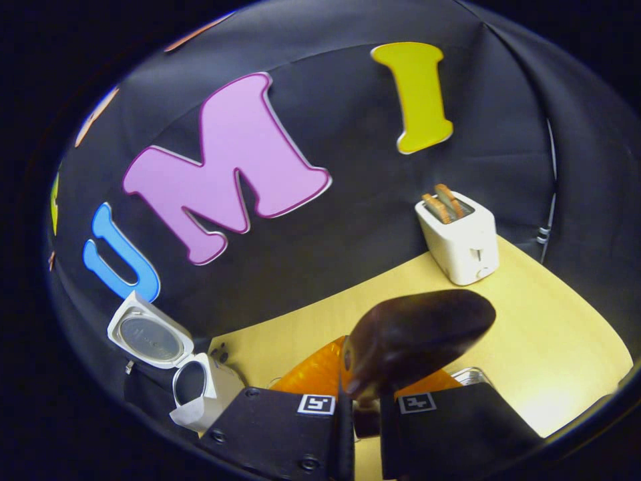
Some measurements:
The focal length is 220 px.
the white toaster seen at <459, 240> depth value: 0.345 m
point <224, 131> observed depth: 0.286 m
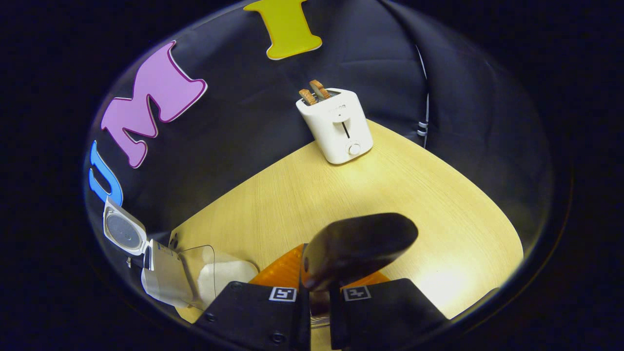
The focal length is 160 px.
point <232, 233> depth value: 0.373 m
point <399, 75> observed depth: 0.336 m
